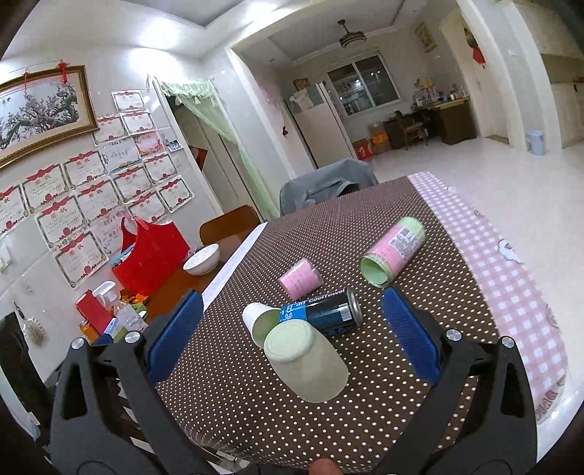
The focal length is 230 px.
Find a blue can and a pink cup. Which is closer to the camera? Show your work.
Blue can: at (333, 314), depth: about 28.7 cm
Pink cup: at (303, 277), depth: about 41.3 cm
Comparison: 28.7 < 41.3
Closer to the camera: blue can
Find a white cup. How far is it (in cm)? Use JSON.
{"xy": [305, 360], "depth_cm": 19.7}
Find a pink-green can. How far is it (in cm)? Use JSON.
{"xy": [384, 261], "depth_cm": 33.1}
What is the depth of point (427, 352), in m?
0.065
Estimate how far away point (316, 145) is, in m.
3.814
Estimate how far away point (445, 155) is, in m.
2.686
